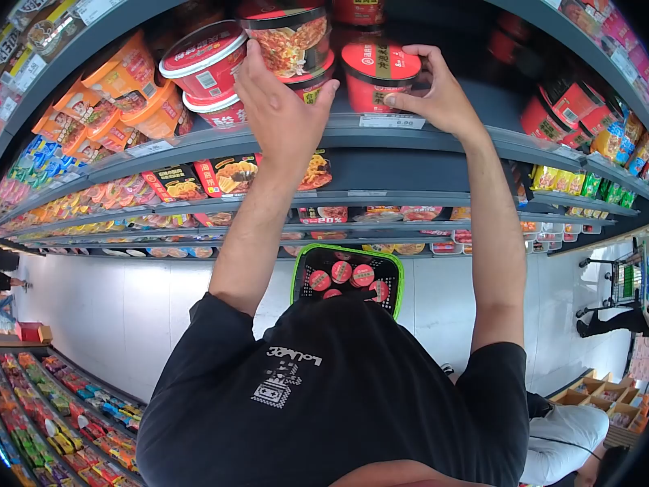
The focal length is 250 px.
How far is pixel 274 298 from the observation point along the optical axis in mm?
1584

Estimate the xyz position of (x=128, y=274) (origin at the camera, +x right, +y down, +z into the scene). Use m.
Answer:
(-1.725, 0.288, 1.683)

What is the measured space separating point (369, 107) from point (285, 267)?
51.17 inches

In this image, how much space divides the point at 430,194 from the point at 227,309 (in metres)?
0.637

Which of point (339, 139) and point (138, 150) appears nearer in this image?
point (138, 150)

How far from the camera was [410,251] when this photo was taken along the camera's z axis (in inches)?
57.11

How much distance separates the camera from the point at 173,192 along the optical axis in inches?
24.49

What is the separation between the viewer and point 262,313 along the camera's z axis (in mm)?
1609

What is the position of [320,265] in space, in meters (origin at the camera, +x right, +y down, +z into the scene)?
(-0.023, 0.125, 1.450)

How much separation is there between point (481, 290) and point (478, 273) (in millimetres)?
28

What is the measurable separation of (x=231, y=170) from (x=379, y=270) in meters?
0.945

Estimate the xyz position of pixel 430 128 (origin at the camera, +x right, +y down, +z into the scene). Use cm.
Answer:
(16.8, -17.9, 33.6)

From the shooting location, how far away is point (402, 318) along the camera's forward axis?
59.33 inches

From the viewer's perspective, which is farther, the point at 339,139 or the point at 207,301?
the point at 339,139

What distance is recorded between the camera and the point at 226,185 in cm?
61.9

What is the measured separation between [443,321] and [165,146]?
6.102ft

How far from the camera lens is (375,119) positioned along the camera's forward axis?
1.076 ft

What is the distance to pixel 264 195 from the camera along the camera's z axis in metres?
0.300

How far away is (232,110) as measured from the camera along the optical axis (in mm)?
309

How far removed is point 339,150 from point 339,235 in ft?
2.081
